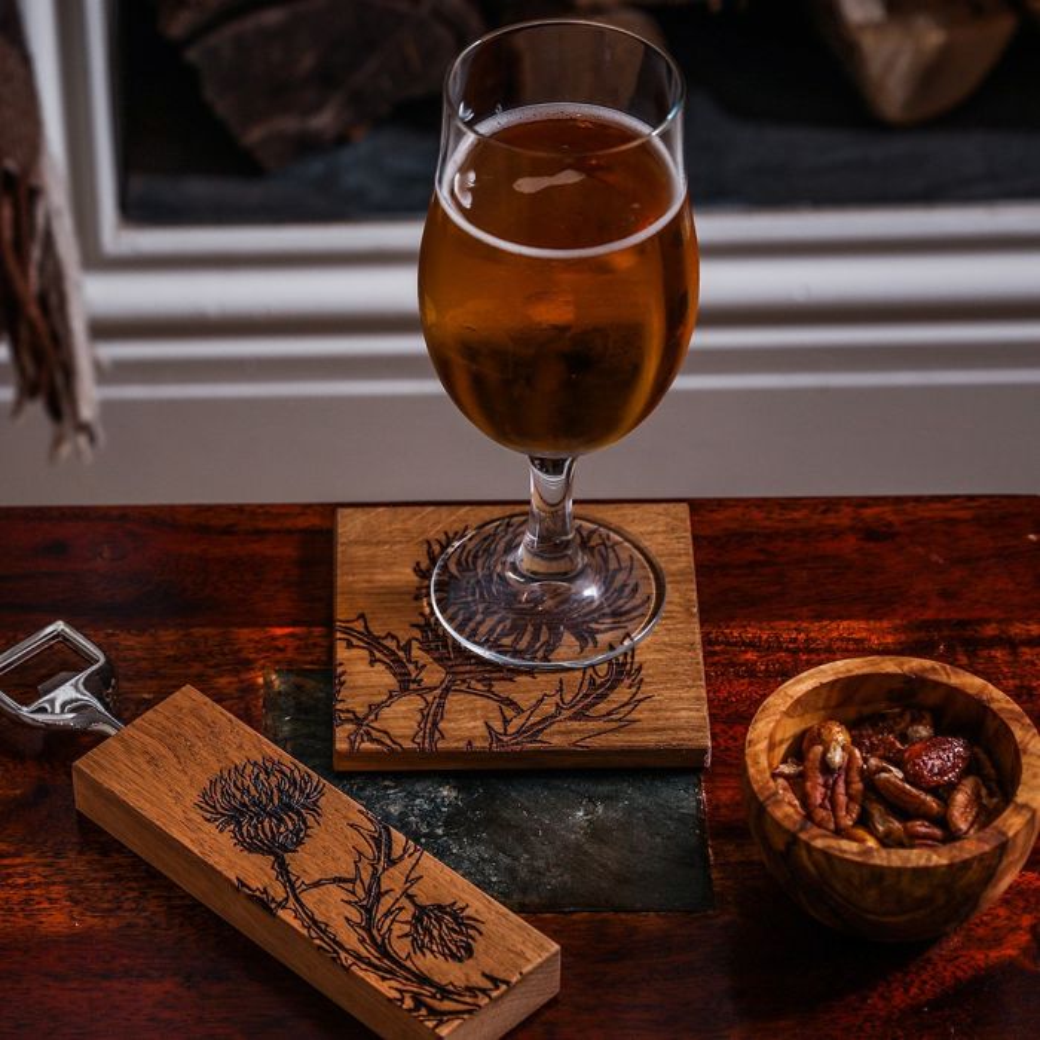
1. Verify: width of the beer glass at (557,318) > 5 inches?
Nope.
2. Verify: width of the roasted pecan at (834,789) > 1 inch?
Nope.
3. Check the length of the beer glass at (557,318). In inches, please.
7.0 inches.
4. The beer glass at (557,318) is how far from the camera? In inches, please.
28.6 inches.
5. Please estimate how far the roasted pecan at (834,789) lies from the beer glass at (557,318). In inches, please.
5.8 inches.
